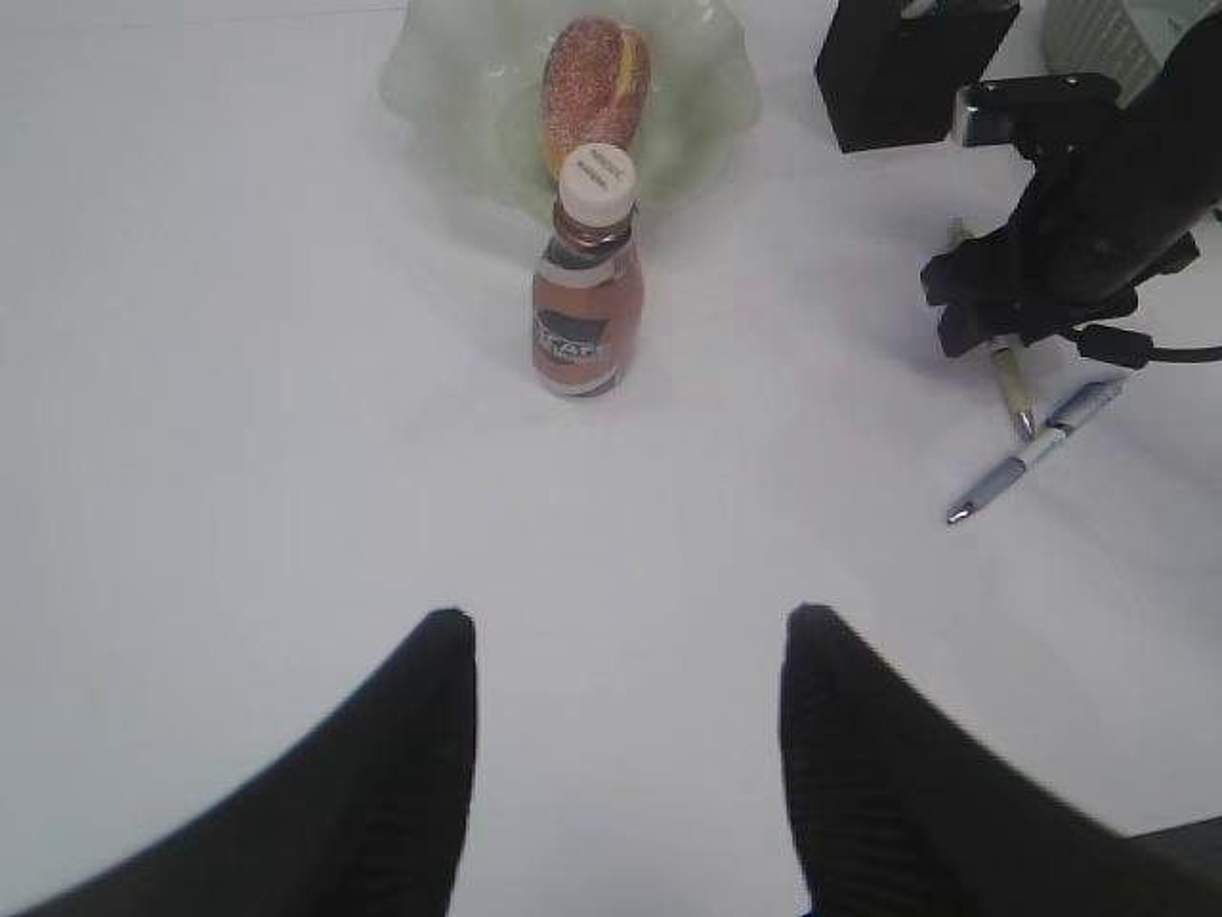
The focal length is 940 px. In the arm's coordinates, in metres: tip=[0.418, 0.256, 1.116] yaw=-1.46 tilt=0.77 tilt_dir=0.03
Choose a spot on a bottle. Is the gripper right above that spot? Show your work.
Bottle: at (587, 276)
Going straight down, the gripper lands at: (557, 784)
Error right in the image ~ 0.004 m
Error up in the image ~ 0.212 m
Image right, in the arm's axes = (cos(yaw), sin(yaw)) = (cos(-1.46), sin(-1.46)) = (0.111, -0.994)
Image up, in the arm's axes = (-sin(yaw), cos(yaw)) = (0.994, 0.111)
Move = error right * image right + error up * image up = 0.004 * (0.111, -0.994) + 0.212 * (0.994, 0.111) = (0.211, 0.020) m
Target = tip + move = (0.418, 0.256) + (0.211, 0.020) = (0.629, 0.276) m
Length of the move = sqrt(0.211**2 + 0.020**2) = 0.212 m
Lined up (within 0.02 m)? 0.212 >= 0.02, so no
